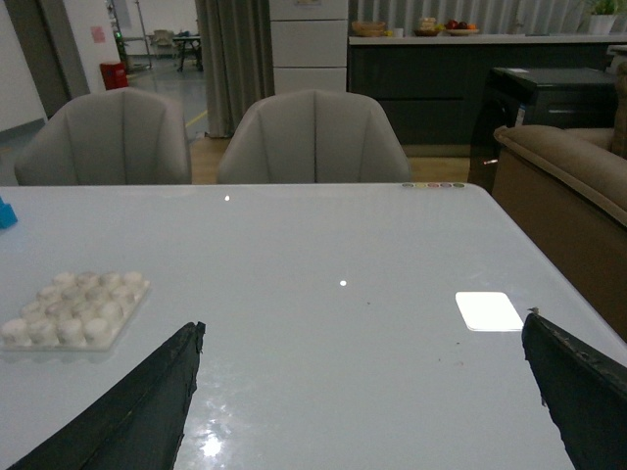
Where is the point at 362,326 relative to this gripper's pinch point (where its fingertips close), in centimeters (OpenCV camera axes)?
(5.3, 8.5, 38.5)

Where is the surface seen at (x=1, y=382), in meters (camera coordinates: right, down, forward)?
(-0.335, 0.153, 0.415)

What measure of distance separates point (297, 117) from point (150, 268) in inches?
22.69

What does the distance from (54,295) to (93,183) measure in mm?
707

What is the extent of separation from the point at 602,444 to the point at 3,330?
0.557m

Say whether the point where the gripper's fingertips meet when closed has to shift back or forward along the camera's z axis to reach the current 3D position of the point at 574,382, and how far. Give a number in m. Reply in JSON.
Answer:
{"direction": "back", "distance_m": 0.019}

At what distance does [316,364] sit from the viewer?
0.432 metres

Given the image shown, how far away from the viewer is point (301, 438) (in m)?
0.357

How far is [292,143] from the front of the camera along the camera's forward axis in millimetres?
1004

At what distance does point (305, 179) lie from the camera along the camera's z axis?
3.372 feet

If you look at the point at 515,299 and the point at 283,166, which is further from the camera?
the point at 283,166

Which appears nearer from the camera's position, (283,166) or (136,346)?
(136,346)

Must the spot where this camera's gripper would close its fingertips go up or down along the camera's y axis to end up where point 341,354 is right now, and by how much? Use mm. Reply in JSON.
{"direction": "down", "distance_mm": 109}

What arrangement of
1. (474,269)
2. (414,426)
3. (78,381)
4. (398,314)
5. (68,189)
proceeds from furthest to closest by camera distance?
(68,189) → (474,269) → (398,314) → (78,381) → (414,426)

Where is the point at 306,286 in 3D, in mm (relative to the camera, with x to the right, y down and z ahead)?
(-11, 66, 557)

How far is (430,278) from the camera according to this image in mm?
570

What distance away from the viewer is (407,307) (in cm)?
51.4

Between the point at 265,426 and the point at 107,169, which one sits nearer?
the point at 265,426

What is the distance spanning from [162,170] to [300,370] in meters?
0.742

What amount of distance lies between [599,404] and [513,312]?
47.7 cm

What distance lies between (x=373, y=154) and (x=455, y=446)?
0.753 m

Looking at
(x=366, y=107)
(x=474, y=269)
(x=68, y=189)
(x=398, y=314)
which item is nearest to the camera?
(x=398, y=314)

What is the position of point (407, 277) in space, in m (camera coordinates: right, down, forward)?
(0.136, 0.055, 0.573)

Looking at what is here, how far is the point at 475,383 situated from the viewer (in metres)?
0.407

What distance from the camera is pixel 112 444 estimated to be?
2.53 inches

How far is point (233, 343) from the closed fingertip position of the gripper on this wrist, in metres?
0.388

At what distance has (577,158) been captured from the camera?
4.037 ft
